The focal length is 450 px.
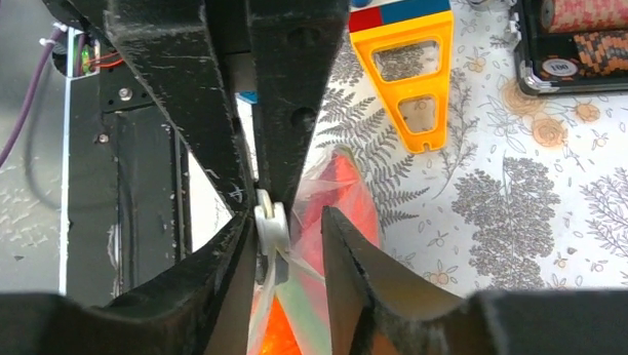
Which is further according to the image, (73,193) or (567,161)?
(73,193)

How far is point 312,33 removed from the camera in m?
0.099

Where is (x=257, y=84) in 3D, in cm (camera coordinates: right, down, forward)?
(-1.5, -2.4, 11.3)

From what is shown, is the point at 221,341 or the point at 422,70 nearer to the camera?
the point at 221,341

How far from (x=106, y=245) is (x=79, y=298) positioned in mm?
57

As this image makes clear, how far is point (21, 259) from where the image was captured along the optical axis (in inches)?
17.97

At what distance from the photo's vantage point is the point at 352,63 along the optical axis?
1.492 ft

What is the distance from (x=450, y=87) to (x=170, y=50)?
382mm

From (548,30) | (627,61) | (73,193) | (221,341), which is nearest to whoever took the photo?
(221,341)

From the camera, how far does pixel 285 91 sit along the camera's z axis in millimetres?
117

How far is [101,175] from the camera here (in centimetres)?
46.4

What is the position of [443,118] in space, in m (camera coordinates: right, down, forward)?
(0.117, -0.054, 0.409)

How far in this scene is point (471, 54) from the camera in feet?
1.442

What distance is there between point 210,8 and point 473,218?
0.354m

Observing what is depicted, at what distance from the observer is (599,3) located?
15.15 inches

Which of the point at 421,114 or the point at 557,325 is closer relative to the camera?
the point at 557,325

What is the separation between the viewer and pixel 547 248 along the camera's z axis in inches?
15.47

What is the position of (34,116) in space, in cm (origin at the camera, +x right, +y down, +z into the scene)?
(-32.6, -7.1, 49.5)

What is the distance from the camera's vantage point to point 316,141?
0.443 m

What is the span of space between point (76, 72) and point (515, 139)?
0.480 meters

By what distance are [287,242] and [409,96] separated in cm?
28.7

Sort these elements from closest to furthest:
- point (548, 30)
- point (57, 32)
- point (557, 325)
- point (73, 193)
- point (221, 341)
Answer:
point (557, 325) → point (221, 341) → point (548, 30) → point (73, 193) → point (57, 32)

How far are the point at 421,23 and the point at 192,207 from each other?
0.285 meters
